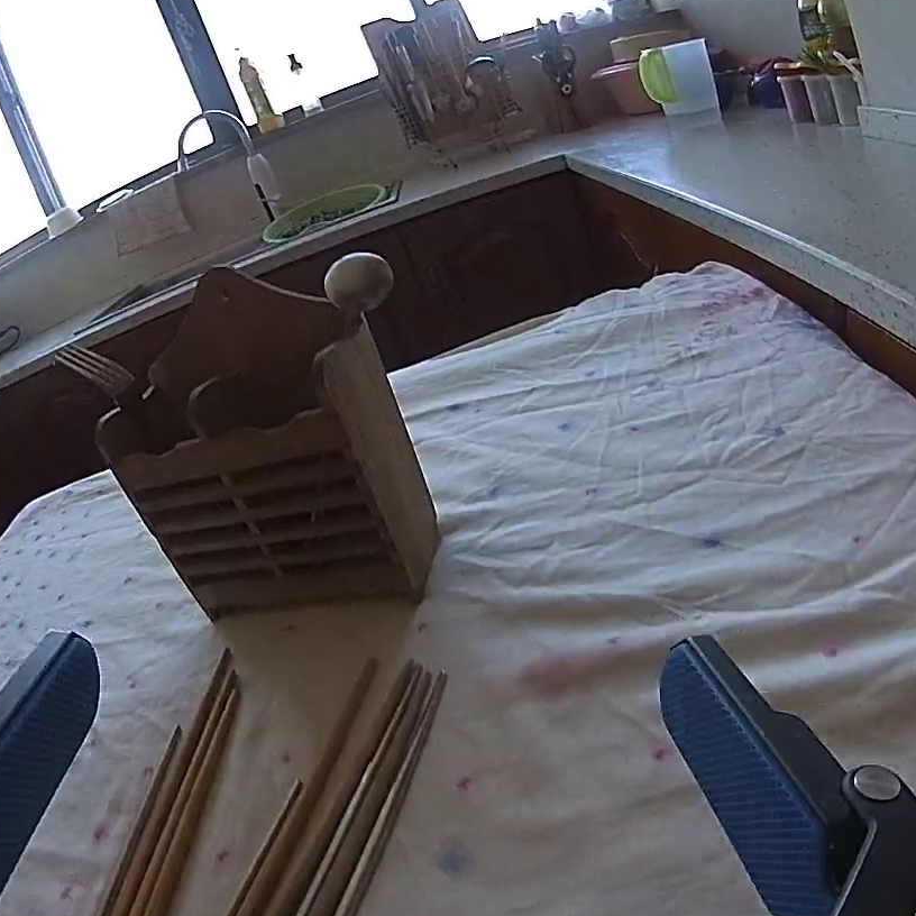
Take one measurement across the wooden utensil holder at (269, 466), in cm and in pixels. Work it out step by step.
Actual size ~ 18.2 cm
Opposite edges: (246, 276), (279, 605)
Size in pixels = sqrt((279 - 246)**2 + (605 - 276)**2) = 331 px
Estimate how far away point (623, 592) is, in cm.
29.7
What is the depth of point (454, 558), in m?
0.373
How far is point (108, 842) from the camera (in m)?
0.266
